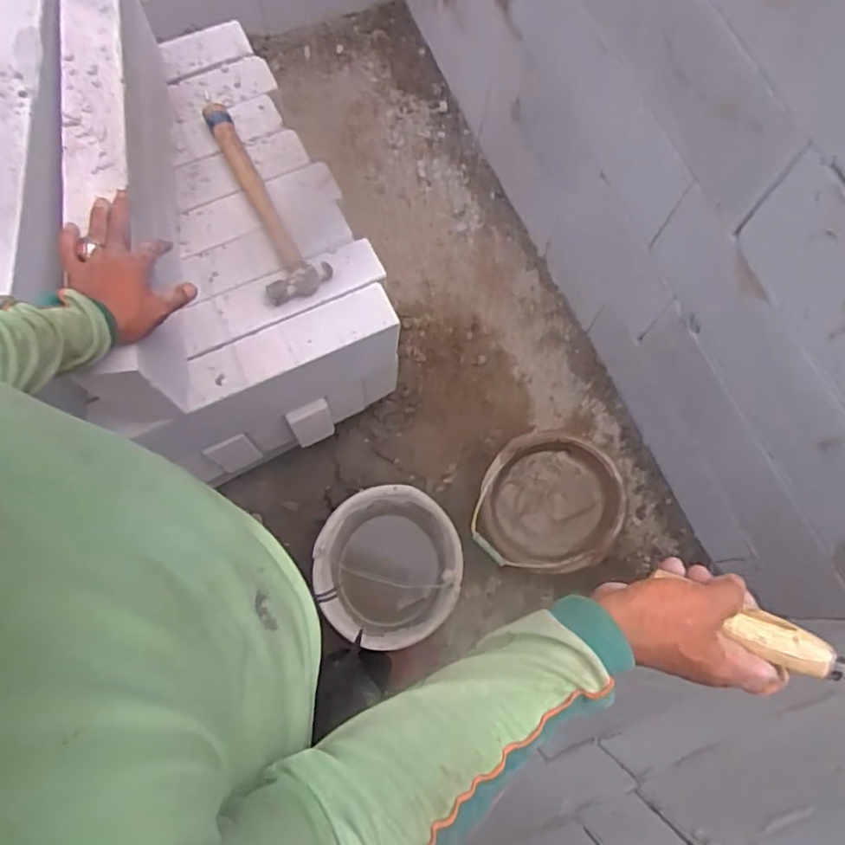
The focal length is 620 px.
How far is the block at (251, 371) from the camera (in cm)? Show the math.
Edges: (133, 440), (400, 326)
Real span across the view ≈ 46.7 cm
Span in pixels = √((400 − 133)² + (440 − 326)²) = 290 px
Depth = focal length × real span ÷ span in pixels = 620 × 46.7 ÷ 290 = 99.8 cm
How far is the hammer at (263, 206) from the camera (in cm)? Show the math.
Edges: (218, 103), (288, 301)
Real span across the view ≈ 32.0 cm
Span in pixels = √((288 − 218)² + (301 − 103)²) = 210 px
Depth = focal length × real span ÷ span in pixels = 620 × 32.0 ÷ 210 = 94.5 cm
